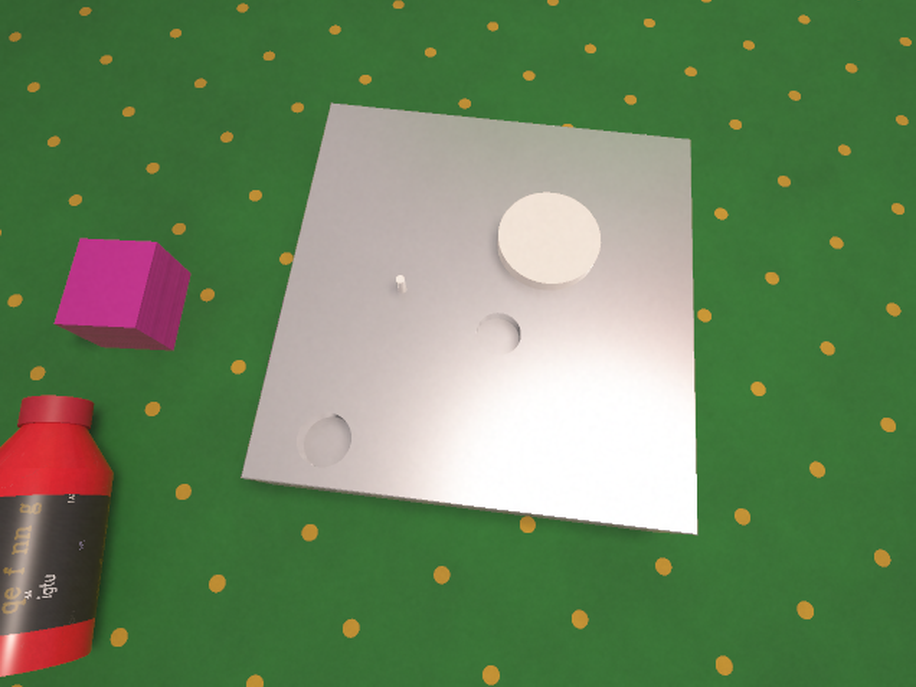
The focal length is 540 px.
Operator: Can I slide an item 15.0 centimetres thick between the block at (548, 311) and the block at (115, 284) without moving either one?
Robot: No.
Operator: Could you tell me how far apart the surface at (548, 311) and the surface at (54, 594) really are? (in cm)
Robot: 25.6
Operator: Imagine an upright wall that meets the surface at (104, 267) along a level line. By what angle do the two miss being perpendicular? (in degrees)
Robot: 0
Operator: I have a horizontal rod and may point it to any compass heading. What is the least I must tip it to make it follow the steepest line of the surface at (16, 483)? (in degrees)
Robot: 14
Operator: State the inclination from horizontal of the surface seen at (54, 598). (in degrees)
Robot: 56
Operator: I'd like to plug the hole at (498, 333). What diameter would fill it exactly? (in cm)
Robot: 2.2
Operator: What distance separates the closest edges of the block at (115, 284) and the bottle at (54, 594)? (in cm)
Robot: 3.6
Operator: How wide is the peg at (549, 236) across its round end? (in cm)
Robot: 5.2
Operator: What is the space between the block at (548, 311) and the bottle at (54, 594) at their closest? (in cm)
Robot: 7.5
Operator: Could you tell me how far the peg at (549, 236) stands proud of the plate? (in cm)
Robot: 0.8
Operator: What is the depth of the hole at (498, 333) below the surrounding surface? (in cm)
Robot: 0.8
